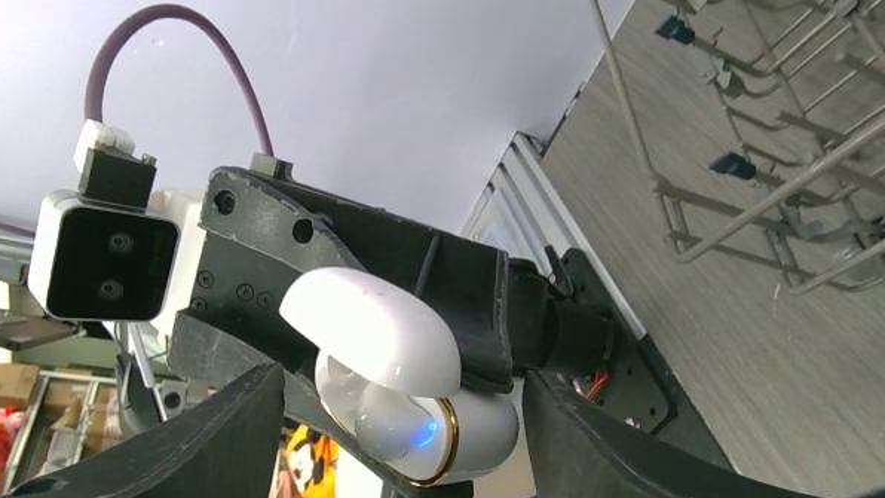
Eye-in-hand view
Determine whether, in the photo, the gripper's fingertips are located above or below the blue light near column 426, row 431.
above
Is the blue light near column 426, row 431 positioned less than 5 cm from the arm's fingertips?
yes
